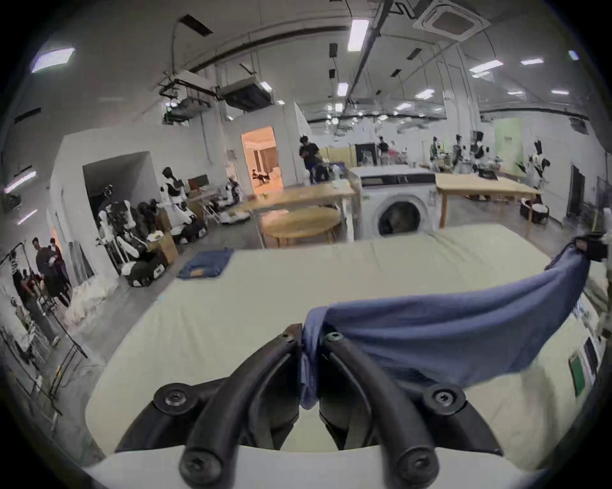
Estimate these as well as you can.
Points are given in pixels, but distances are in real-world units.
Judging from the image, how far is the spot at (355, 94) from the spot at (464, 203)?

20 feet

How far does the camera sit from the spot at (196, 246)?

9 feet

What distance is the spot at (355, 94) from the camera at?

18 feet

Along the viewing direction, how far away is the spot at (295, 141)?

17 feet

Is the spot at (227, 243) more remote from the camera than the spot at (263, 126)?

no

